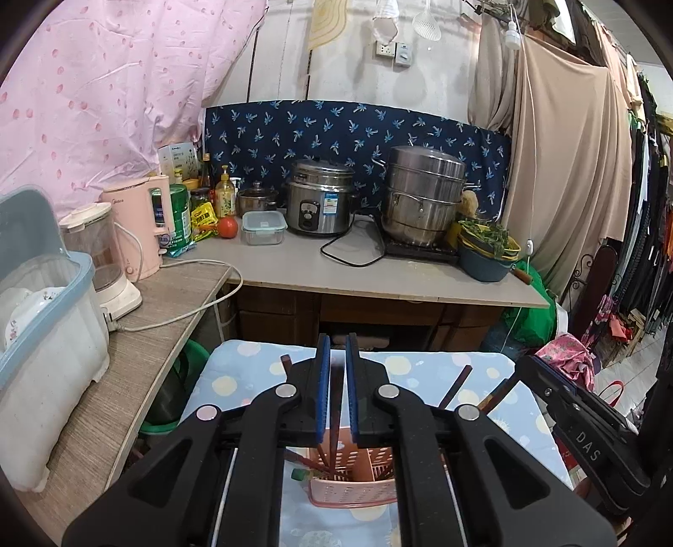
Looking at this photo, would you say the pink perforated plastic utensil holder at column 351, row 495 is nearer to the camera than the spot at pixel column 320, row 210? Reply YES or NO.
=> YES
How far away from the viewer does the spot at pixel column 147, row 189 sit?
=> 477 mm
Which is closer to the camera if you compare the steel rice cooker at column 320, row 203 and the spot at pixel column 273, row 146?
=> the steel rice cooker at column 320, row 203
From where this photo was taken, how far away is the spot at pixel column 281, row 195?
=> 1126 mm
Distance from the steel rice cooker at column 320, row 203 to the pink perforated plastic utensil holder at column 351, row 495?
=> 810 mm
Camera-to-spot at pixel column 410, row 284 range?
=> 721 mm
